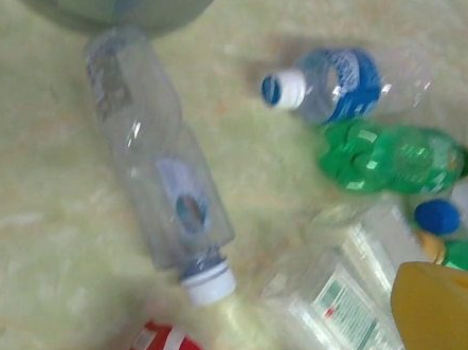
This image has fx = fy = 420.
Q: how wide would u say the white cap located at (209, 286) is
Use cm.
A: 2.0
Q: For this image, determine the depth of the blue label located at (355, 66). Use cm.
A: 32.6
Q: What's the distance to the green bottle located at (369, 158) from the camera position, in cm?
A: 31.9
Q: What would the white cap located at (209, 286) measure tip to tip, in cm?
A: 2.9
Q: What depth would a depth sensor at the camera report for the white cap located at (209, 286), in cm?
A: 24.7
